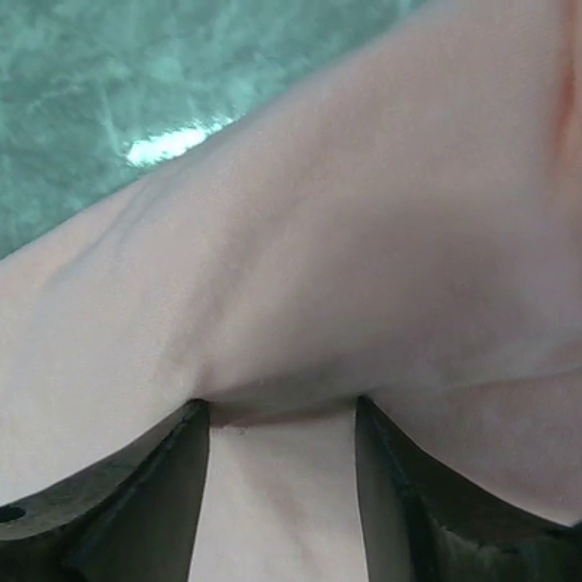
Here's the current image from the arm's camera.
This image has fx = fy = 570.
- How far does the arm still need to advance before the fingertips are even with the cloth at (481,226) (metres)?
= 0.011
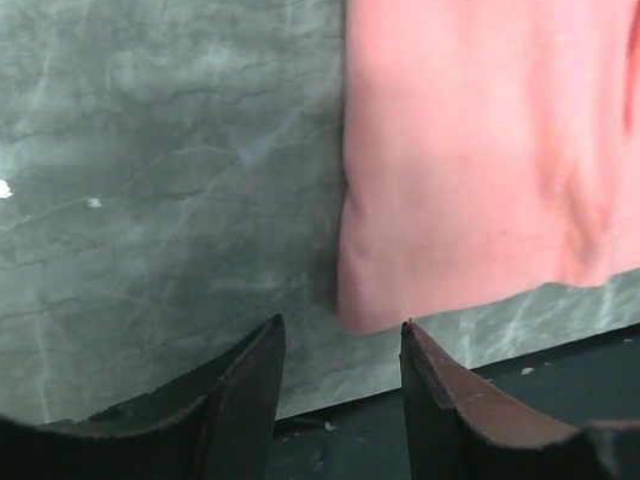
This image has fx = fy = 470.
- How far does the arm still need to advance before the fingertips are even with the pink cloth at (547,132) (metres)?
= 0.063
